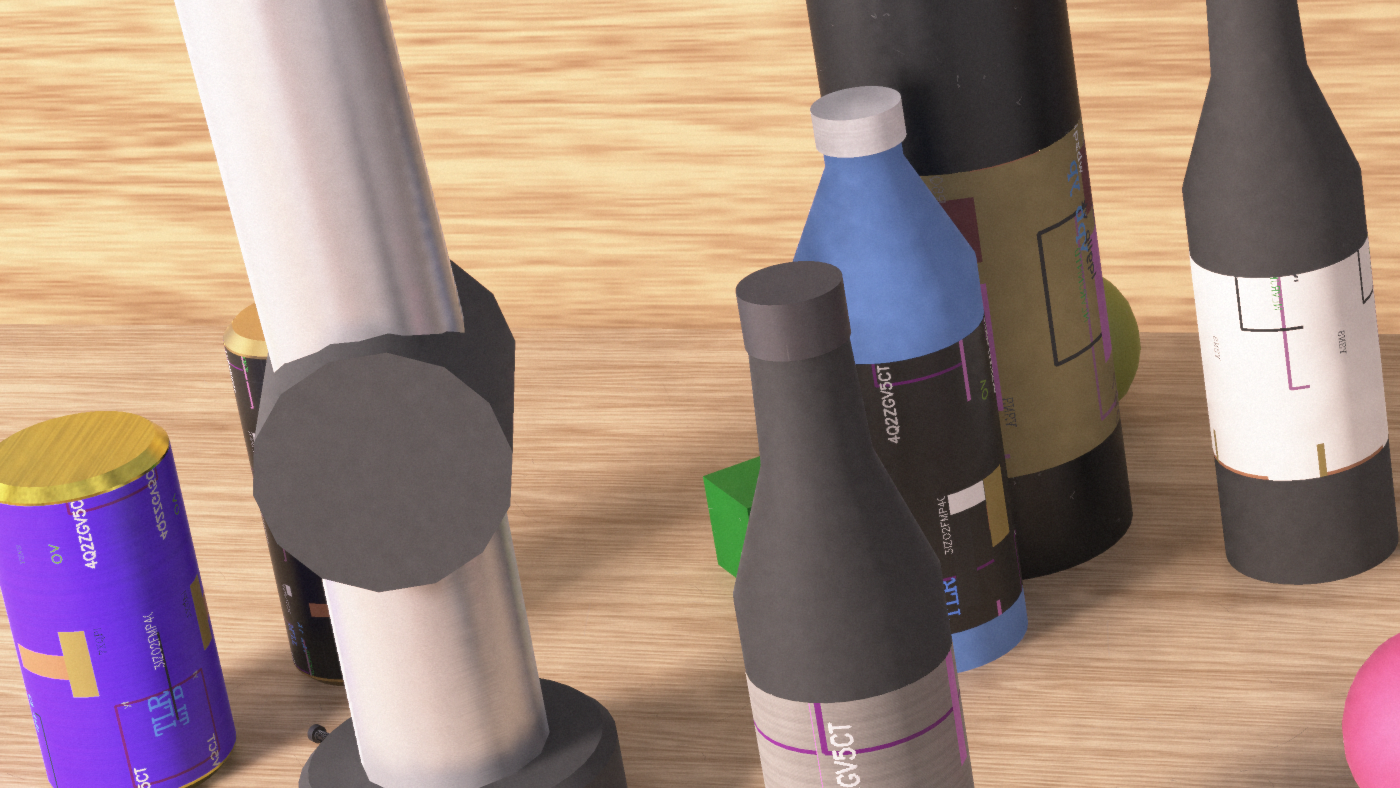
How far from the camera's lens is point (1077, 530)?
5.040ft

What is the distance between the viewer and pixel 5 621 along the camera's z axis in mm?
1637

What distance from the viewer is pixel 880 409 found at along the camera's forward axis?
144.2 centimetres

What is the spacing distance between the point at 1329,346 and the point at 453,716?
32.3cm

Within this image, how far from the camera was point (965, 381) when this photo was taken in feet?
4.75

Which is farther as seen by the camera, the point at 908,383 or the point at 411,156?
the point at 908,383

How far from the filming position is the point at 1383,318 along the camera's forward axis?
1903 millimetres

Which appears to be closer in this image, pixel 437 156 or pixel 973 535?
pixel 973 535

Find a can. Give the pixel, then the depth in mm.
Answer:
(109, 606), 1452 mm

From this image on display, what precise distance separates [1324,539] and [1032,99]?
0.18m

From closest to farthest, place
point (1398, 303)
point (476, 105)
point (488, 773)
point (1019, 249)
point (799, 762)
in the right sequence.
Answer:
point (799, 762)
point (488, 773)
point (1019, 249)
point (1398, 303)
point (476, 105)

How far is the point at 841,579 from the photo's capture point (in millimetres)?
1220

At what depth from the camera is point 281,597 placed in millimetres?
1542

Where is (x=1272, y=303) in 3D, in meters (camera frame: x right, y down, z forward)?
(0.190, -0.030, 1.458)

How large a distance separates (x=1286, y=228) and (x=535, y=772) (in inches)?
12.07

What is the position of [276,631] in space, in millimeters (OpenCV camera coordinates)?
(-154, 86, 1593)

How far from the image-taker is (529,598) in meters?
1.58

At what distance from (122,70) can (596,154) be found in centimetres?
24.2
